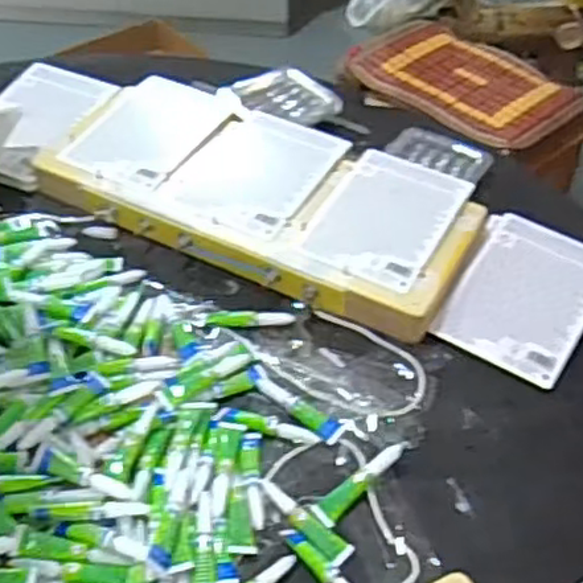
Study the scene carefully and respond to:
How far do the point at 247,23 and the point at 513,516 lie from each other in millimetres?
2166

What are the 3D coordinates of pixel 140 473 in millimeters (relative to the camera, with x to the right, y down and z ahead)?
(-109, 133, 605)

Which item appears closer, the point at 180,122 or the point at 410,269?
the point at 410,269

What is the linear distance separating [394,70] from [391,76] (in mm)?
14

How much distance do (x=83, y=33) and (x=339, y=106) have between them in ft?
6.184

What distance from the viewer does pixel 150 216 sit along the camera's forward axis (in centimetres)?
78.1

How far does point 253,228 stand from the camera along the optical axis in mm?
767

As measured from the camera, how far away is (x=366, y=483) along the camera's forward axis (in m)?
0.609

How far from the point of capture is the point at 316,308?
2.415 feet

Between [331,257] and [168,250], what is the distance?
165mm

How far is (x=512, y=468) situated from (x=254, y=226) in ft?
1.025

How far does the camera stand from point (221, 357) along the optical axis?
2.273ft

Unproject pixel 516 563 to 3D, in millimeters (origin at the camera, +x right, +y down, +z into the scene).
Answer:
(159, 193, 584)

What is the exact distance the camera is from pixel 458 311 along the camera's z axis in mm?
734

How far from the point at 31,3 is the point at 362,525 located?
7.754 feet

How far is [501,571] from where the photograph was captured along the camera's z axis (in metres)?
0.579

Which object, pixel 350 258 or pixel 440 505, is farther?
pixel 350 258

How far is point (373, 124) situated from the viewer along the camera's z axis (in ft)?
3.111

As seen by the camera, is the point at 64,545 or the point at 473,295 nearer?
the point at 64,545

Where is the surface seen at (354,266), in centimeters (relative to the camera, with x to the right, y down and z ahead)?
(5.6, -2.2, 73.3)

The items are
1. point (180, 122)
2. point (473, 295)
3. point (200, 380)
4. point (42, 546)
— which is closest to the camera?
point (42, 546)

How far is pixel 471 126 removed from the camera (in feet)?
4.033

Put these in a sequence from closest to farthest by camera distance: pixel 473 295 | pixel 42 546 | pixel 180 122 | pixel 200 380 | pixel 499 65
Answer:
1. pixel 42 546
2. pixel 200 380
3. pixel 473 295
4. pixel 180 122
5. pixel 499 65
